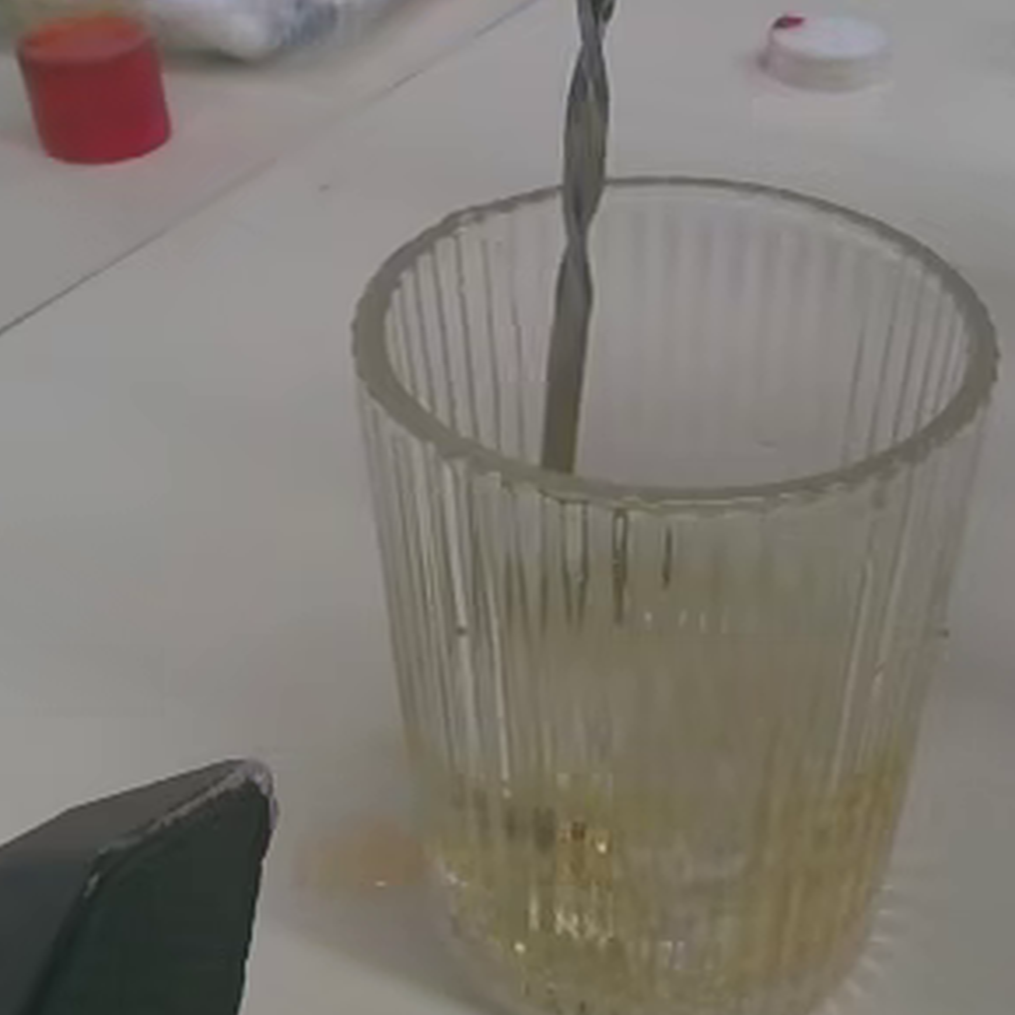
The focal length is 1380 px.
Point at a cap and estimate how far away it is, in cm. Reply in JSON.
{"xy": [89, 68], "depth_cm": 36.9}
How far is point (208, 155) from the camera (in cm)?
39.0
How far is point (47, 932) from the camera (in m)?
0.068
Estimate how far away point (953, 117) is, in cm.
40.1
